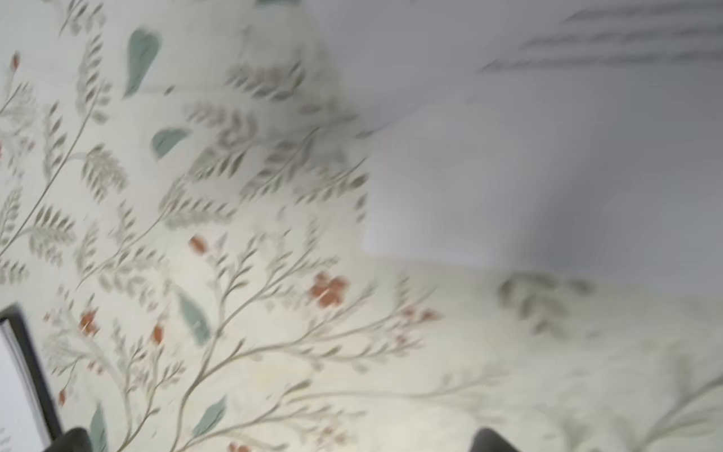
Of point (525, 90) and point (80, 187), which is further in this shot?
point (80, 187)

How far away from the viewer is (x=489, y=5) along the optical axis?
0.14 metres

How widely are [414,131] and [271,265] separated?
76 millimetres

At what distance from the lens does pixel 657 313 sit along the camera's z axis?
0.446ft

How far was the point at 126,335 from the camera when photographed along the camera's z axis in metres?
0.17

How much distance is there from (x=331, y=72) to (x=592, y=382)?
0.439 feet

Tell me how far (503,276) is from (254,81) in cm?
11.8

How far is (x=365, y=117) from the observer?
0.483ft

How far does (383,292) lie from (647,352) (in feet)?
0.27

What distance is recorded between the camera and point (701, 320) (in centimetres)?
13.4

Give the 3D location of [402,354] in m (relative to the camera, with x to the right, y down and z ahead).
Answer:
(0.014, 0.046, 0.151)

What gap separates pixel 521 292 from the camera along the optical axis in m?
0.14

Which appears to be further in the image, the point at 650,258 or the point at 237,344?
the point at 237,344

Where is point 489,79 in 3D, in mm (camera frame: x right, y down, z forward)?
(41, -46, 139)

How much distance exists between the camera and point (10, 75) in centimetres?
17.9

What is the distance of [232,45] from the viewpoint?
15.5 centimetres

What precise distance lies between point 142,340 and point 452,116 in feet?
0.56

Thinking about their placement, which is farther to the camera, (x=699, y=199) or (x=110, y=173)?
(x=110, y=173)

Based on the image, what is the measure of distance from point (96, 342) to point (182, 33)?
155 mm

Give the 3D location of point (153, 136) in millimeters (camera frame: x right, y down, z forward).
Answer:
(-99, -40, 165)

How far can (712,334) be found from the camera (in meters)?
0.13
